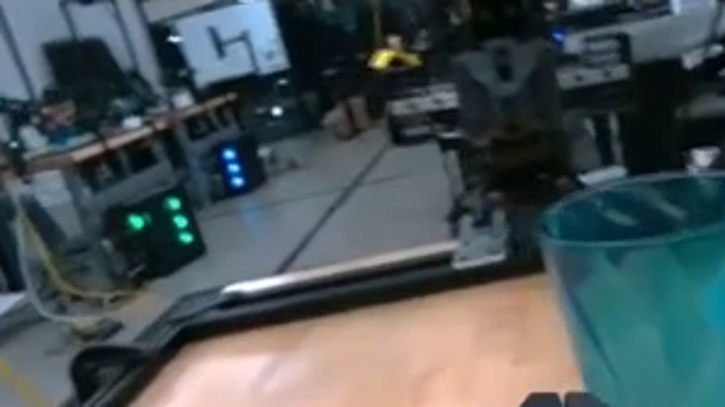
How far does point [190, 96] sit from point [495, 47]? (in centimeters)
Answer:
563.4 centimeters.
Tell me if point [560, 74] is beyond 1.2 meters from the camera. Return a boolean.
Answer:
False
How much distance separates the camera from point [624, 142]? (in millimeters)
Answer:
1075 millimeters.
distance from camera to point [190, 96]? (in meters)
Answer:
6.014 meters.
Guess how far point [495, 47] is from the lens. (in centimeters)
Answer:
56.4 centimeters.
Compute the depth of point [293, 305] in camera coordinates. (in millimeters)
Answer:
800 millimeters.
